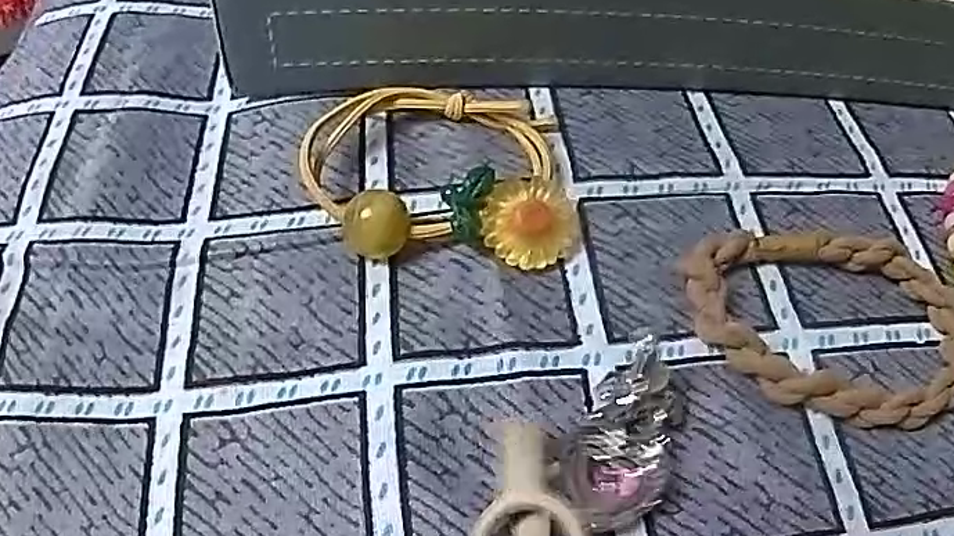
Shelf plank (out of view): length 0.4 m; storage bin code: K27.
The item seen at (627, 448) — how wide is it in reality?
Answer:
~1.9 centimetres
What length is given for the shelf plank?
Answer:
The shelf plank's length is given as 0.4 m.
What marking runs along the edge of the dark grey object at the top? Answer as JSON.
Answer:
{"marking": "pale dashed line, like stitching"}
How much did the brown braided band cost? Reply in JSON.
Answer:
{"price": null, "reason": "can't tell from the photo"}
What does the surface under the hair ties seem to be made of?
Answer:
Woven fabric
